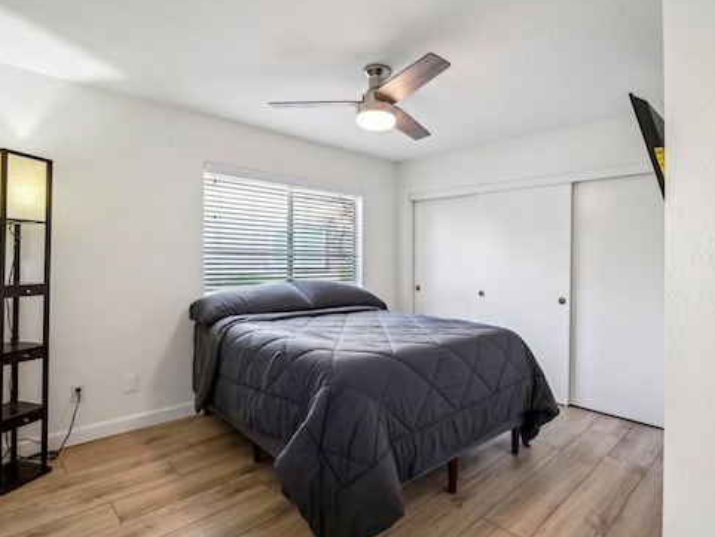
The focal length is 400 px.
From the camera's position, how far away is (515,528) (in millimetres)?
1761

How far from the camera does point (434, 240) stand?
4353 mm

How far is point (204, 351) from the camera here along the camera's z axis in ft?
9.49

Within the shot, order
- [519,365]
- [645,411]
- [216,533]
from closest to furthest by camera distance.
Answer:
1. [216,533]
2. [519,365]
3. [645,411]

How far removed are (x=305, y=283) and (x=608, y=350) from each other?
2537mm

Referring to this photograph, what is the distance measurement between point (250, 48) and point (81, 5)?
0.73m

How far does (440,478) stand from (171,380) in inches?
80.3

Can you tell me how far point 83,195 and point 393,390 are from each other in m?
2.35

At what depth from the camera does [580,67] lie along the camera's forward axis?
88.8 inches

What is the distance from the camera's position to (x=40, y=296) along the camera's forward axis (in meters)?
2.55

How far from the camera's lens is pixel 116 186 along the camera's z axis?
2806mm

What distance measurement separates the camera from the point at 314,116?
10.3 ft

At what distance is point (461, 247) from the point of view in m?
4.09

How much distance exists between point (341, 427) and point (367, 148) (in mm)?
3013

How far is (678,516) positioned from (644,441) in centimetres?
242

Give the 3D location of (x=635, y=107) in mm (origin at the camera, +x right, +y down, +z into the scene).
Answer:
(762, -440, 1051)

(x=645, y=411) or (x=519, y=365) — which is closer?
(x=519, y=365)

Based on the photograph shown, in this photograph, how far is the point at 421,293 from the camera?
4.51m

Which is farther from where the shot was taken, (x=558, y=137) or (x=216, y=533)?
(x=558, y=137)

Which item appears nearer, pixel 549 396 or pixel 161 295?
pixel 549 396

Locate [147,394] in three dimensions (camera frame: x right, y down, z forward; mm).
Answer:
(-1476, 891, 2951)

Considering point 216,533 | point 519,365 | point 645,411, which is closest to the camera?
point 216,533

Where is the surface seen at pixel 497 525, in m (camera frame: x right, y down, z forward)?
(0.63, 1.15, 1.78)
